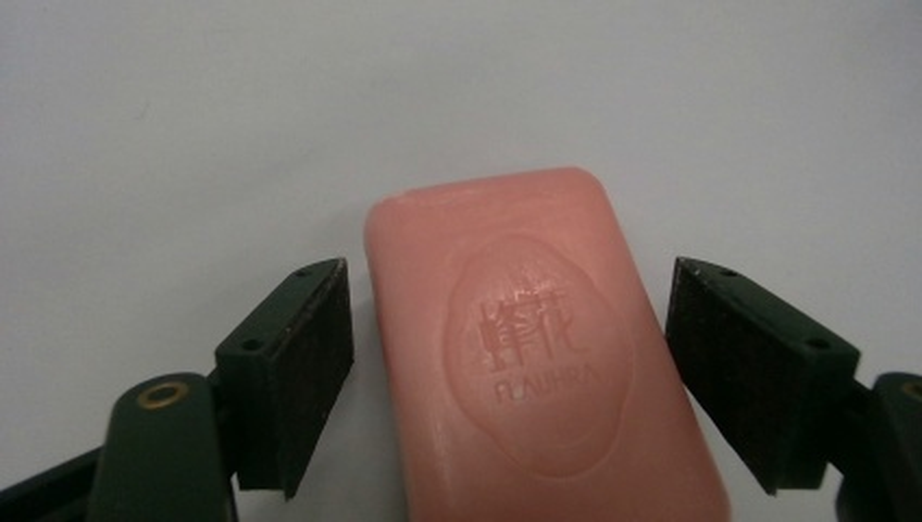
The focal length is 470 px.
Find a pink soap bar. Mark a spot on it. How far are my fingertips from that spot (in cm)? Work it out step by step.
Where the fingertips would meet: pixel (503, 288), depth ≈ 11.2 cm
Pink soap bar: pixel (549, 427), depth ≈ 7.7 cm
Ahead = object depth − fingertip depth = 7.7 − 11.2 = -3.5 cm
Right of the fingertips ≈ 0.4 cm
Down from the fingertips ≈ 2.1 cm
Distance = √(ahead² + right² + down²) = √((-3.5)² + 0.4² + 2.1²) = 4.1 cm
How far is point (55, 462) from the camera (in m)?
0.095
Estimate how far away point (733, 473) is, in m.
0.100
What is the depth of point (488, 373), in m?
0.080
